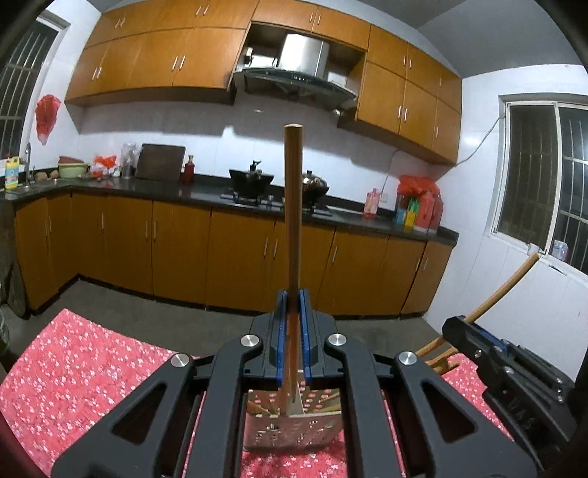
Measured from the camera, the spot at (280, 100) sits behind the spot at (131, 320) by 0.5 metres.
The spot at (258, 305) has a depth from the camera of 1.5 metres.
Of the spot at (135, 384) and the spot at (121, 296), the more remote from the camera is the spot at (121, 296).
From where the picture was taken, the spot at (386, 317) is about 1.8 metres away.
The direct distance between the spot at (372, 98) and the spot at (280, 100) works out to 0.7 metres.
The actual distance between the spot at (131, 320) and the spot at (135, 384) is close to 1.2 metres.
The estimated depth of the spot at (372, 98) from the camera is 1.4 metres.
